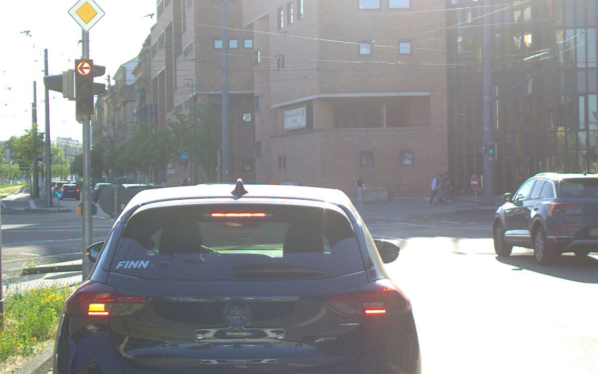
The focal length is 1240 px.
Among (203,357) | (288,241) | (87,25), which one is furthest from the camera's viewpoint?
(87,25)

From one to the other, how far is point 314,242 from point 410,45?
2743 inches

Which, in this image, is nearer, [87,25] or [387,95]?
[87,25]

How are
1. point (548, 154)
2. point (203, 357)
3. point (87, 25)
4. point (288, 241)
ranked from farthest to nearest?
point (548, 154), point (87, 25), point (288, 241), point (203, 357)

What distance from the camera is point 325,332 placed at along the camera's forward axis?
531 centimetres

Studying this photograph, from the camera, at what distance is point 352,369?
527 centimetres

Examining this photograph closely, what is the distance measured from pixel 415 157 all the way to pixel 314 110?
7244 millimetres

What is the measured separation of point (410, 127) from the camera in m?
74.5

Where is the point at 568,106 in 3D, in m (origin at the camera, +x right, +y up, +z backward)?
(15.64, 4.63, -71.84)

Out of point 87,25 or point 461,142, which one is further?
point 461,142

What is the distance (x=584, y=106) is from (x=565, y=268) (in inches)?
2239

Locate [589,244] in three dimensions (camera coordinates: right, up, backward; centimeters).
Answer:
(465, -91, -1985)

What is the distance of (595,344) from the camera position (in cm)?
1126

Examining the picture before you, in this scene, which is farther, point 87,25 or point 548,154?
point 548,154

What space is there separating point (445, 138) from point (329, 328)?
229 ft

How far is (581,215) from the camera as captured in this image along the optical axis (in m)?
20.0

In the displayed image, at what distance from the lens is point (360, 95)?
74.7m

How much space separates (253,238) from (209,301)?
0.46 meters

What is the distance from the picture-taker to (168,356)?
17.4 feet

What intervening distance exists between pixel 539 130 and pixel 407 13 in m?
10.5

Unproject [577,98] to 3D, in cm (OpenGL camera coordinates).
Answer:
(1614, 510, -7185)

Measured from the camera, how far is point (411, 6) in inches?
2935

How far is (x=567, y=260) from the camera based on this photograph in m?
20.4
